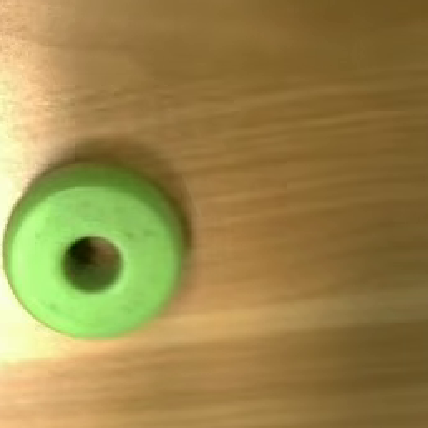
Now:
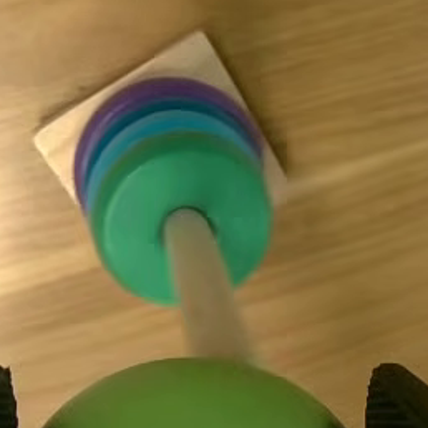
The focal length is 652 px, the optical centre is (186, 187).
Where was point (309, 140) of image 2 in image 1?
out of view
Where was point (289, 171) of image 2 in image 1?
out of view
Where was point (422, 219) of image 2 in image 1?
out of view
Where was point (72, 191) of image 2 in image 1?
out of view
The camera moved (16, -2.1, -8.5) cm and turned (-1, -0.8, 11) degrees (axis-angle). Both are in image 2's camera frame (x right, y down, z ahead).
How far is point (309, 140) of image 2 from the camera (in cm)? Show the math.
Same point in image 1: out of view, so can't triangulate
Depth by eye: about 30.4 cm
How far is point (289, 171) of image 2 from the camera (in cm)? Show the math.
Same point in image 1: out of view, so can't triangulate
Depth by eye: about 30.7 cm
